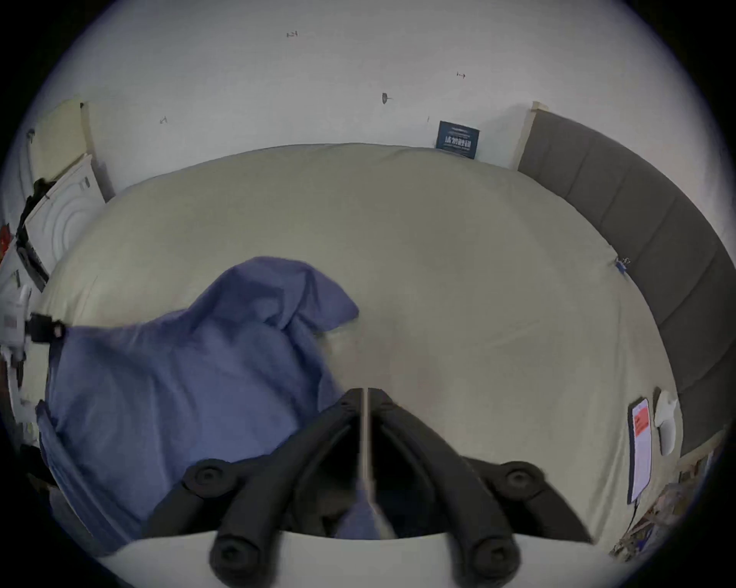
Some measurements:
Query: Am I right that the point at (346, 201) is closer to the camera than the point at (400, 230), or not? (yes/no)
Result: no
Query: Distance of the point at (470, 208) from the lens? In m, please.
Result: approximately 0.343 m
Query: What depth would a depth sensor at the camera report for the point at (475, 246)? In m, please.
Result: approximately 0.270 m
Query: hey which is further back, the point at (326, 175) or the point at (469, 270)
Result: the point at (326, 175)
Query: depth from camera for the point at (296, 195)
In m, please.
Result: approximately 0.348 m
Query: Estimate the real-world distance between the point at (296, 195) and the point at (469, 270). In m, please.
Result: approximately 0.308 m
